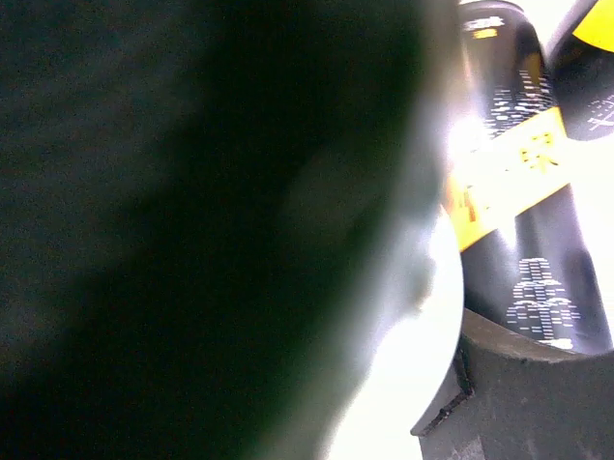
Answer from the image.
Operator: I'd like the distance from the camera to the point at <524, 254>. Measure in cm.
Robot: 11.3 cm.
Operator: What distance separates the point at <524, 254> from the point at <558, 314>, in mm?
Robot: 19 mm.
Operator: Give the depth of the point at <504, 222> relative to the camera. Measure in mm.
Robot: 118 mm.
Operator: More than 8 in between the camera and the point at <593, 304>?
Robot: No.
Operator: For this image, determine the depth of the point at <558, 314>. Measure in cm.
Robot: 10.7 cm.
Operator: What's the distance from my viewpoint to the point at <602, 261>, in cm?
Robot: 16.0 cm.
